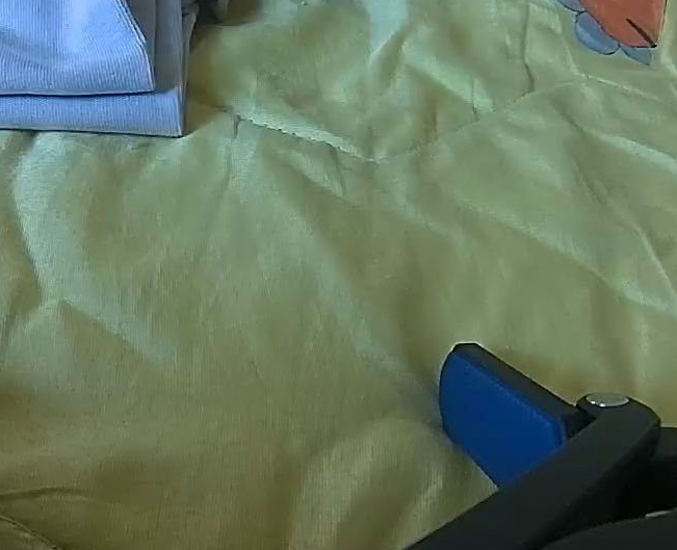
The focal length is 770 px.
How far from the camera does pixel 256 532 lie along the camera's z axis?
12.7cm

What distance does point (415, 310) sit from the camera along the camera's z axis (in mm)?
165

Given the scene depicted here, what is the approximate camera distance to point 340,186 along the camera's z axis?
19.1cm

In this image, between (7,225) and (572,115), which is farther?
(572,115)

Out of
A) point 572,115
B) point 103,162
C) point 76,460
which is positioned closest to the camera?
point 76,460

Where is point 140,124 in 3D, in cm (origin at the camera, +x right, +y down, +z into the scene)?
(-5.1, -3.9, 19.3)

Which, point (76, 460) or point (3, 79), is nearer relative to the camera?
point (76, 460)

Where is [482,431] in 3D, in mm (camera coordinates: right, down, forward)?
(25, 26, 127)

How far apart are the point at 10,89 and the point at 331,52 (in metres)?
0.100

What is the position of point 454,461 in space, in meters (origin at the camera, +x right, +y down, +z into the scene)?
(0.022, 0.035, 0.142)

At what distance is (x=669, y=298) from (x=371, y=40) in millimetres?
126

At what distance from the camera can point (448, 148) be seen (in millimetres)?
209

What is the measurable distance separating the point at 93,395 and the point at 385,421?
0.055m

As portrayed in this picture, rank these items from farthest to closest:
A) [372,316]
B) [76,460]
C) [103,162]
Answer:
[103,162] → [372,316] → [76,460]

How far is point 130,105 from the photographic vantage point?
19.3cm

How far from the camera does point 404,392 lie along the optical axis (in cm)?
15.1

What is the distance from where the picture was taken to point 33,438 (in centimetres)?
13.1

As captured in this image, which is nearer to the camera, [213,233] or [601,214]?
[213,233]

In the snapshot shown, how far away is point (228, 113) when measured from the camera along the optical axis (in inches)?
8.14

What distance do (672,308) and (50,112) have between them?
16.5cm

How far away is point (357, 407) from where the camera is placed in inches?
5.82

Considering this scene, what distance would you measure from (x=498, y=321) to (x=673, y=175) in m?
0.091

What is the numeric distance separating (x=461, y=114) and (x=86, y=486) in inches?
5.84
